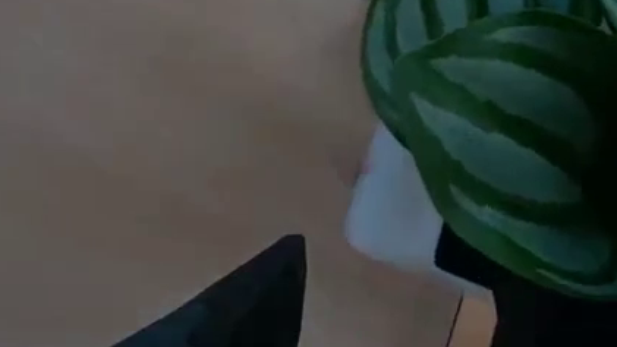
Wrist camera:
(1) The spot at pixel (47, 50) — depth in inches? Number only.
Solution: 11.3
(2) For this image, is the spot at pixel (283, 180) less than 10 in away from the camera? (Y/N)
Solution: N
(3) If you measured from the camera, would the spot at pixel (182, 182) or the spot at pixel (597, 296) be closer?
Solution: spot at pixel (597, 296)
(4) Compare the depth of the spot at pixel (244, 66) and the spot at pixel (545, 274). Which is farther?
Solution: spot at pixel (244, 66)
